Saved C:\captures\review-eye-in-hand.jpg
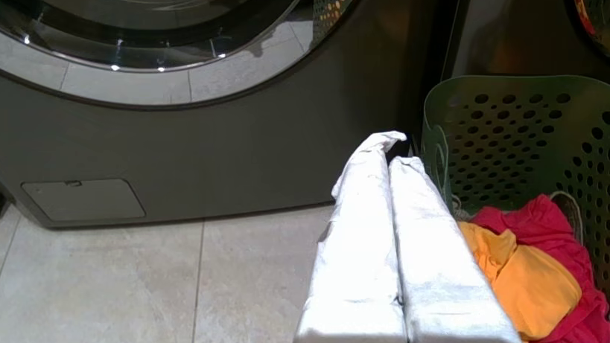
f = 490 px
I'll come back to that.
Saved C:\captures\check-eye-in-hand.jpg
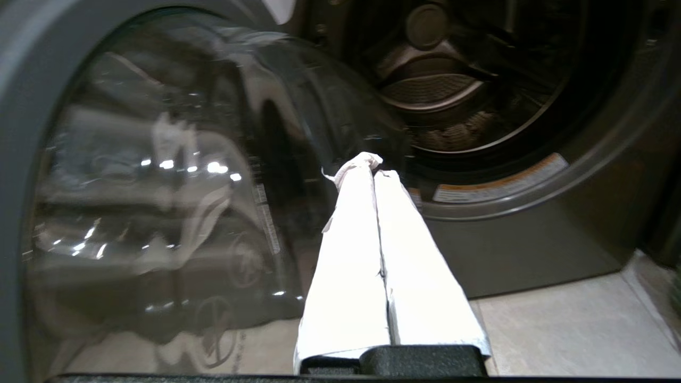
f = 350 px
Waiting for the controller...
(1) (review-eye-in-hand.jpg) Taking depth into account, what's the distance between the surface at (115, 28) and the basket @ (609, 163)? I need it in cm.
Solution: 66.1 cm
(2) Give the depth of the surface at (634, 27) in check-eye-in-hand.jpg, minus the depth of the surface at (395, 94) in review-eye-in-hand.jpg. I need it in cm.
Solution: -19.6 cm
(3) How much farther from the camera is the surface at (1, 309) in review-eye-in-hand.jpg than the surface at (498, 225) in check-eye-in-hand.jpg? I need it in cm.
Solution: 12.0 cm
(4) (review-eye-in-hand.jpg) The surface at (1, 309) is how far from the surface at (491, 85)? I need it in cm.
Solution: 81.8 cm
